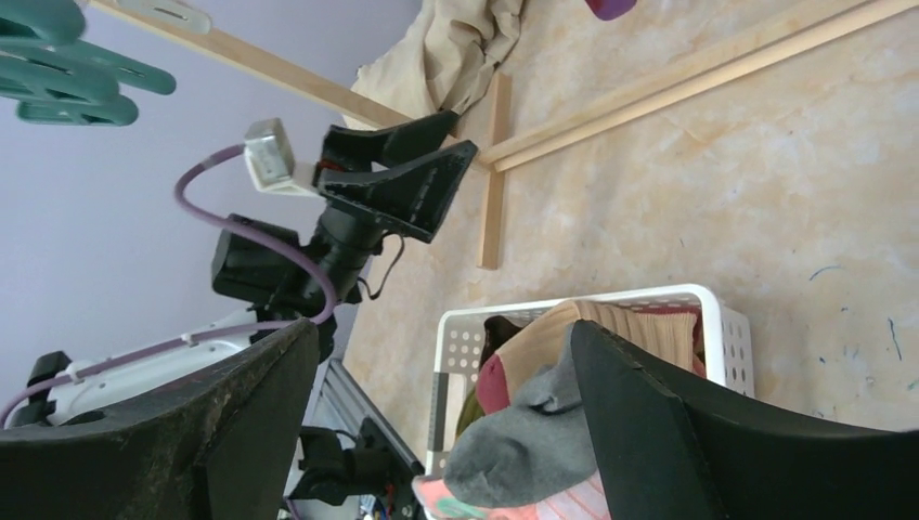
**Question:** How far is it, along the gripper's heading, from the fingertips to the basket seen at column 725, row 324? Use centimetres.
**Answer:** 7.5 cm

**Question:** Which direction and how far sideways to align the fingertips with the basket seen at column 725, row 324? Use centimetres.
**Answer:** 16.7 cm right

